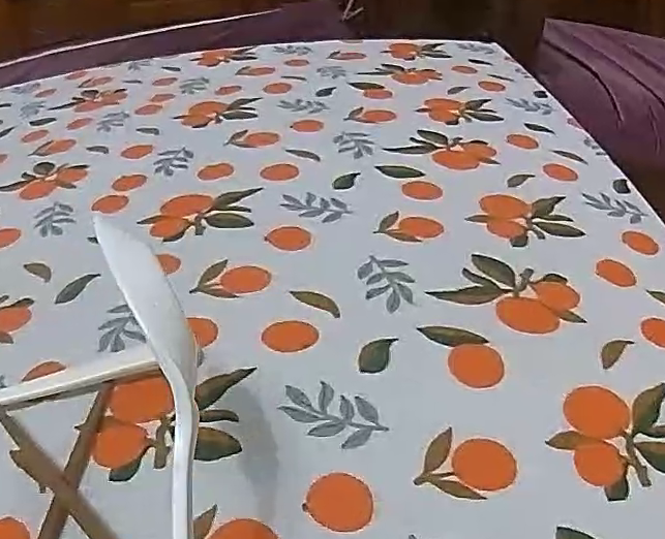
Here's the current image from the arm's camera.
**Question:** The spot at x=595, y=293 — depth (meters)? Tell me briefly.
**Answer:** Looking through the camera, the spot at x=595, y=293 is about 0.269 meters away.

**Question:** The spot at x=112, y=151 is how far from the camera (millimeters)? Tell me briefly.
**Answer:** The depth of the spot at x=112, y=151 is 395 millimeters.

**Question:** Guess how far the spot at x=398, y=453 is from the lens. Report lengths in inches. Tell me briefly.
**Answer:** The spot at x=398, y=453 lies at roughly 7.9 inches from the camera.

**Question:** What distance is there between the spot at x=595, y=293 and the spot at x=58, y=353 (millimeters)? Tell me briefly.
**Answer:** The 3D distance between the spot at x=595, y=293 and the spot at x=58, y=353 comes to 232 millimeters.

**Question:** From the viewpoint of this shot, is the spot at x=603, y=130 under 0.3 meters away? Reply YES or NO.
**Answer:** NO.

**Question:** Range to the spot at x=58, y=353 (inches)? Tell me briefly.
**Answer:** Relative to the camera, the spot at x=58, y=353 sits at a depth of 9.4 inches.

